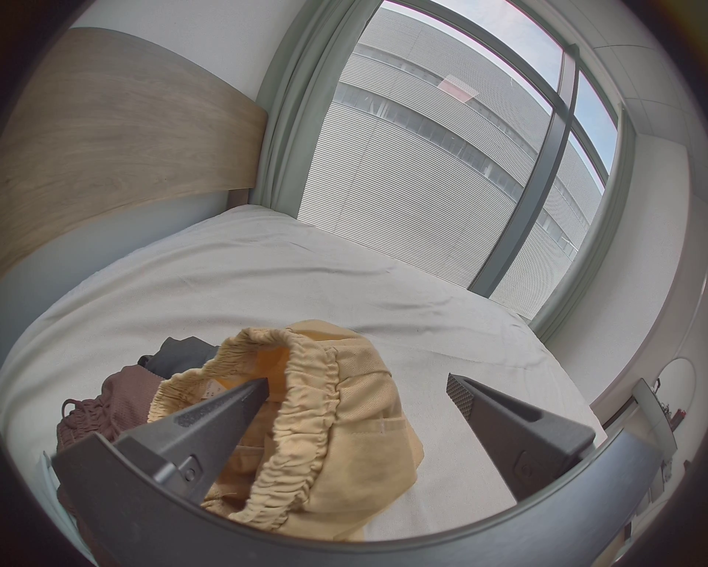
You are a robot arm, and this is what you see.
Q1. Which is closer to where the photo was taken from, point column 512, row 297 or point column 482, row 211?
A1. point column 482, row 211

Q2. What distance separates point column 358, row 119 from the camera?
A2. 83 centimeters

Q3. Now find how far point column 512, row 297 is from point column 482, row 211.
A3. 74 centimeters

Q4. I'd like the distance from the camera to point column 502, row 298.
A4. 125 centimeters

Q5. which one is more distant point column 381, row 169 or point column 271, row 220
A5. point column 381, row 169

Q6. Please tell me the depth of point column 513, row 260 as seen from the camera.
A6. 109 centimeters

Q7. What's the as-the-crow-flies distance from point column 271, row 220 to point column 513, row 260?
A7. 151 centimeters

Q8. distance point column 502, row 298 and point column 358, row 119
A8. 155 centimeters

